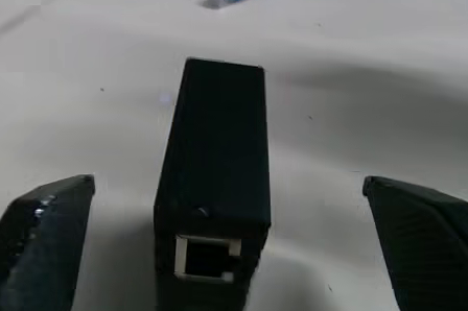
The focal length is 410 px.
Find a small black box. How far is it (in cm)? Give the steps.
Location: (212, 197)
Edges: (154, 205), (270, 205)
Size in pixels = 270 − 154 = 116 px
Actual size ≈ 2.1 cm
Depth = focal length × actual size ÷ size in pixels = 410 × 2.1 ÷ 116 = 7.4 cm
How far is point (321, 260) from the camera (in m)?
0.114
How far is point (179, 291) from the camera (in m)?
0.083
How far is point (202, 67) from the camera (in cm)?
10.5
